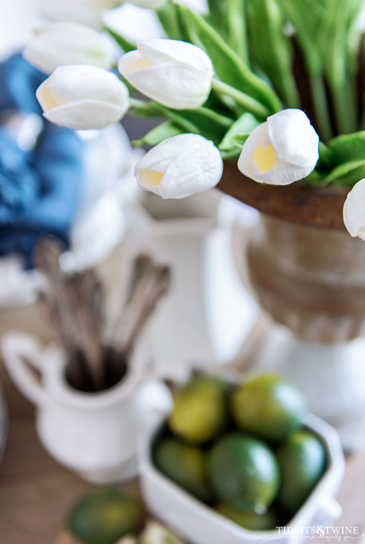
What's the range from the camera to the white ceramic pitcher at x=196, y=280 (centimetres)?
72.7 cm
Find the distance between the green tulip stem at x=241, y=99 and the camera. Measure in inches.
18.6 in
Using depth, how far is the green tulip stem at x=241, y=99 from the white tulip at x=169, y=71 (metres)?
0.082 m
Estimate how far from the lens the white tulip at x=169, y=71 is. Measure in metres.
0.402 m
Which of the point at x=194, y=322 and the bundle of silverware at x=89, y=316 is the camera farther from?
The point at x=194, y=322
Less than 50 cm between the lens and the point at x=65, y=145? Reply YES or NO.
NO
